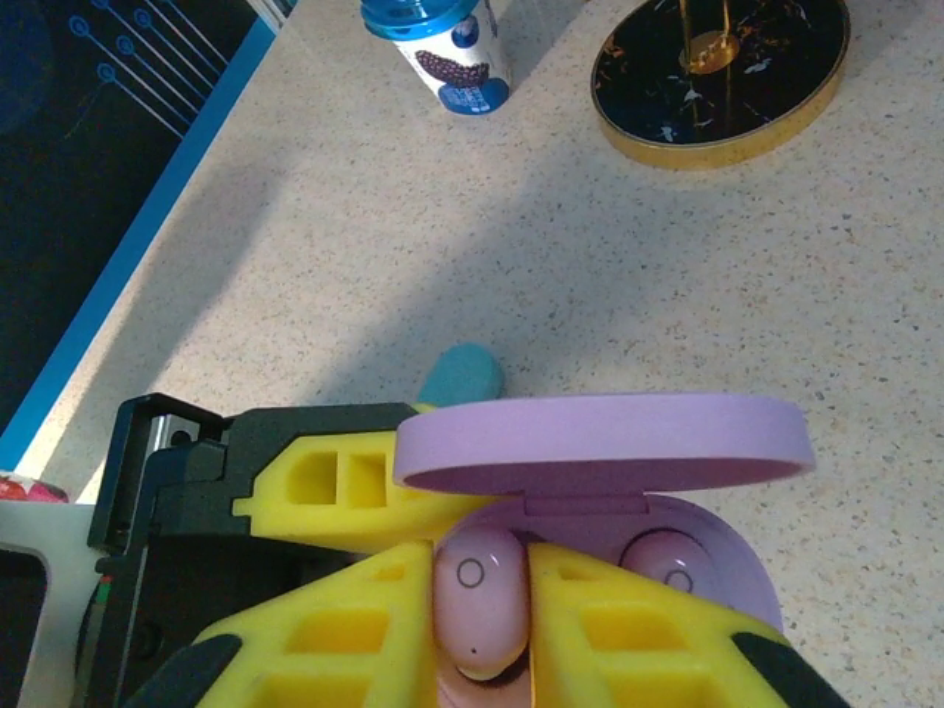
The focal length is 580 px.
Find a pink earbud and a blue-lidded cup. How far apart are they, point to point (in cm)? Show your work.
Pink earbud: pixel (673, 559), depth ≈ 9.3 cm
Blue-lidded cup: pixel (447, 37), depth ≈ 39.1 cm
Gap in the image plane ≈ 25.7 cm
Depth gap = 39.1 - 9.3 = 29.8 cm
Distance = sqrt(gap in the image plane^2 + depth gap^2) = sqrt(25.7^2 + 29.8^2) = 39.4 cm
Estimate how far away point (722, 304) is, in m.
0.324
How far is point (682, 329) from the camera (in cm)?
32.8
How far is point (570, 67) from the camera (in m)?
0.446
